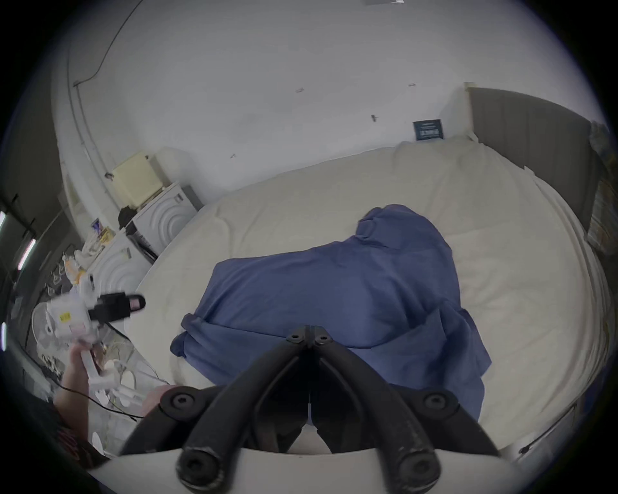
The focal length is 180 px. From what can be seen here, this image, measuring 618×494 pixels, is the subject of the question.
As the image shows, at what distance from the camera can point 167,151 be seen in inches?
47.29

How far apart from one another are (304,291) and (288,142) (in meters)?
1.006

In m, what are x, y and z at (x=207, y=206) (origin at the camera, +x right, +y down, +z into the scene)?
(-0.798, -0.321, 1.280)

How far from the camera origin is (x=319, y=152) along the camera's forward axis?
1.033 meters

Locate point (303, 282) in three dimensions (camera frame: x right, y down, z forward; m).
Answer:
(-0.011, 0.075, 0.384)

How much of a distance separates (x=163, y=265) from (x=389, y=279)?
106.6 centimetres

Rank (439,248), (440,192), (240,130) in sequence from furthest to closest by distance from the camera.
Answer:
(240,130), (440,192), (439,248)

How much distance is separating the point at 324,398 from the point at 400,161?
814 mm

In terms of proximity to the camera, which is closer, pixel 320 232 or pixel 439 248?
pixel 439 248

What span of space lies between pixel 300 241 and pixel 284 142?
2.803 feet

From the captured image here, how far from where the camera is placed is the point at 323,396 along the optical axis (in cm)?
7.2

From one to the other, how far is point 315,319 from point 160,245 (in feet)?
4.574

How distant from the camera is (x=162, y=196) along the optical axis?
1126 mm

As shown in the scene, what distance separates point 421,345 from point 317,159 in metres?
1.117

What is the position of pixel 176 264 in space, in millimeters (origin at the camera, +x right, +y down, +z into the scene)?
(-636, 83, 729)

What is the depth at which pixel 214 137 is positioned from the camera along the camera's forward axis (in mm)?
1073

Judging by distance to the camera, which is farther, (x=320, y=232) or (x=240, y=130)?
(x=240, y=130)

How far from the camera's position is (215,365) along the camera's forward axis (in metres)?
0.298

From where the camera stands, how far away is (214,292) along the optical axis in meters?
0.472

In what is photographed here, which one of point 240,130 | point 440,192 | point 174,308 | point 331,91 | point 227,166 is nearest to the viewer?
point 440,192

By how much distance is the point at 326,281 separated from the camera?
363 millimetres

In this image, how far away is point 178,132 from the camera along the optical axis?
3.457 feet

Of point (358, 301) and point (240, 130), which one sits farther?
point (240, 130)
